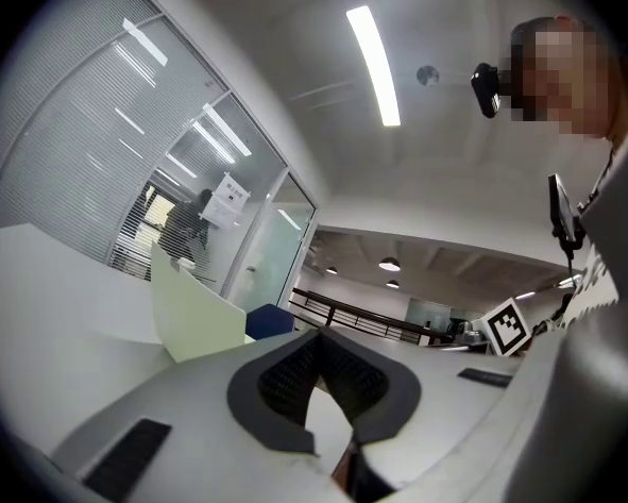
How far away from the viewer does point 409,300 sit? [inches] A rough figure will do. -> Approximately 243 inches.
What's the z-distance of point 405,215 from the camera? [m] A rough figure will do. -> The depth is 2.10 metres.
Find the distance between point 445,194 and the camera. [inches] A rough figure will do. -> Roughly 74 inches from the viewpoint.
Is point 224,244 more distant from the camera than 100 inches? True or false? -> false
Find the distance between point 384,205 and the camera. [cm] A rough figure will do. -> Approximately 232 centimetres.
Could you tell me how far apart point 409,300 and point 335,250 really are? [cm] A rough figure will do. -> 396 centimetres or so.
